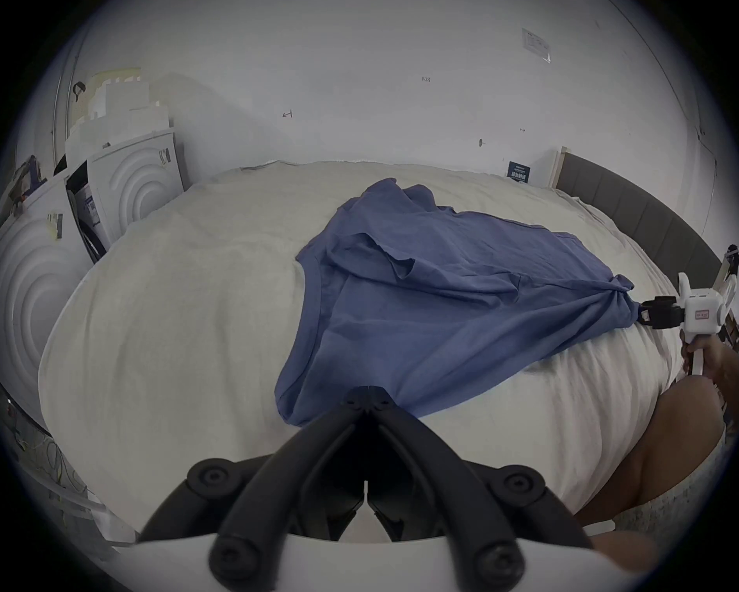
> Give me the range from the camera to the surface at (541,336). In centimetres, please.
The surface at (541,336) sits 18.0cm from the camera.
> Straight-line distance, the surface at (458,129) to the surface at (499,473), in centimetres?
Measured point to point, the surface at (458,129) and the surface at (499,473) are 126.9cm apart.
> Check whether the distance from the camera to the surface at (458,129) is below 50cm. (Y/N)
N
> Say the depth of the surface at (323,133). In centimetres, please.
From where the picture was taken, the surface at (323,133) is about 83.7cm away.
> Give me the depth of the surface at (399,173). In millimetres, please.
The surface at (399,173) appears at a camera distance of 680mm.
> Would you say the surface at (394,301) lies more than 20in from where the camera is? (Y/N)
N
